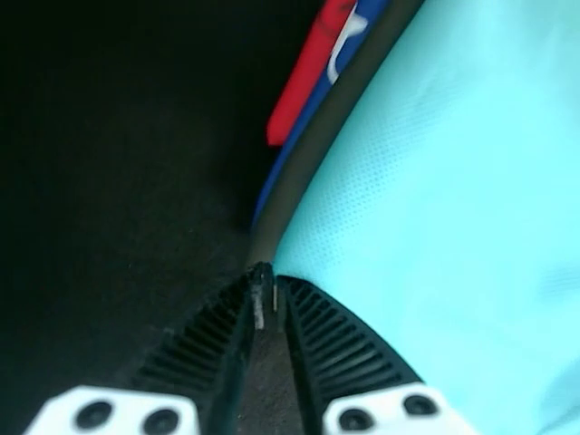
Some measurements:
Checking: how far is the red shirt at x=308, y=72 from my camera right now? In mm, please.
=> 191
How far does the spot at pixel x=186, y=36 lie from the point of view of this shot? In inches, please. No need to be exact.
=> 8
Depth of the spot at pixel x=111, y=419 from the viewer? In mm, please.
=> 73
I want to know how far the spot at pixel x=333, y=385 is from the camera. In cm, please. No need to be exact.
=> 9
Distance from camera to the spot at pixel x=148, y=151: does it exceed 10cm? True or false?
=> true
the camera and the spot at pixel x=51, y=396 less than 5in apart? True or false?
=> false
